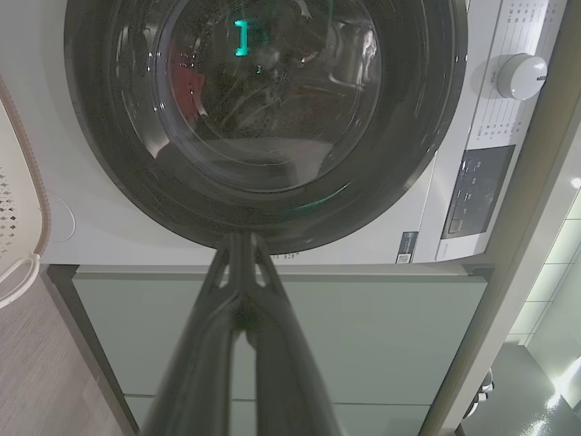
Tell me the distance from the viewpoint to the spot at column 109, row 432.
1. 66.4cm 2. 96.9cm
2
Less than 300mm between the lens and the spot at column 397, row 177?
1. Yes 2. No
2
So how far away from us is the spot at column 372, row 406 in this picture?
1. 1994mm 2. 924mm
2
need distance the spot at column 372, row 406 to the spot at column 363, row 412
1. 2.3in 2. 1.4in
2
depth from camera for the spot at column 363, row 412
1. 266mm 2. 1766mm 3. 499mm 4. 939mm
4
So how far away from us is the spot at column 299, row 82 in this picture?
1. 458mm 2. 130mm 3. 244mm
1
